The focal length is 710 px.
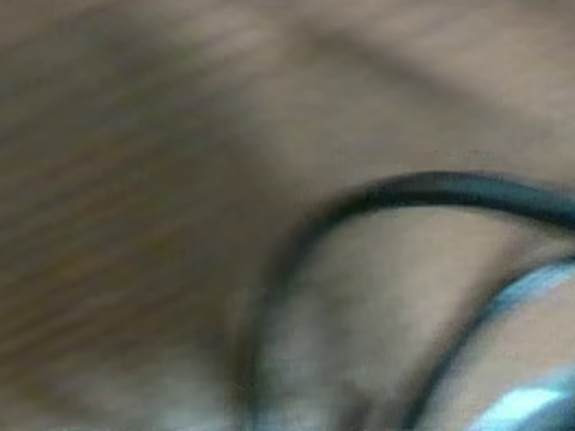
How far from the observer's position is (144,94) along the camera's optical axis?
0.461 feet

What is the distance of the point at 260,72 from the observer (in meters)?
0.148

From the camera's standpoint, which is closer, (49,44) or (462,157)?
(49,44)

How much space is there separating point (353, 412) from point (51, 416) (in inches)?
2.45

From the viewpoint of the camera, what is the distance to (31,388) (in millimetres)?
129

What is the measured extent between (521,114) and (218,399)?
0.307 ft

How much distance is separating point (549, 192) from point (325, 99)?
0.189ft

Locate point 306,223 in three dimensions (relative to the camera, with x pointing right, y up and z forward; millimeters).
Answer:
(4, -2, 149)

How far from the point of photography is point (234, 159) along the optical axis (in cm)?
14.5

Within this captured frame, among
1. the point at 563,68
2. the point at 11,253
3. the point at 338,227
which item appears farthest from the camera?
the point at 563,68

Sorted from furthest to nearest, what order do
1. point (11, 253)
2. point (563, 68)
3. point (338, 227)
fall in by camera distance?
point (563, 68), point (338, 227), point (11, 253)

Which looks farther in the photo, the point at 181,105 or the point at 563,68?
the point at 563,68

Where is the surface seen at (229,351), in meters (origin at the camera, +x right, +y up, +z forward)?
(-0.012, -0.028, 0.142)

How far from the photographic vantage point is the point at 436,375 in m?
0.156

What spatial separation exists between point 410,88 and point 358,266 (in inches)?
1.61

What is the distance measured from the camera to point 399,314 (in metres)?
0.154

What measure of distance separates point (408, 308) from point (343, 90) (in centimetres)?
4.9

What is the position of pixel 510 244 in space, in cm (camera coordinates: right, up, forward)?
(5.0, -0.7, 16.4)

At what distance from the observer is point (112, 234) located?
136 millimetres

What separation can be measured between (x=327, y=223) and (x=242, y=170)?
21 millimetres

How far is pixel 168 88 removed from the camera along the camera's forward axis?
5.59 inches

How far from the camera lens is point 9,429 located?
0.419ft

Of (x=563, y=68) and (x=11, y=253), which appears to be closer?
(x=11, y=253)
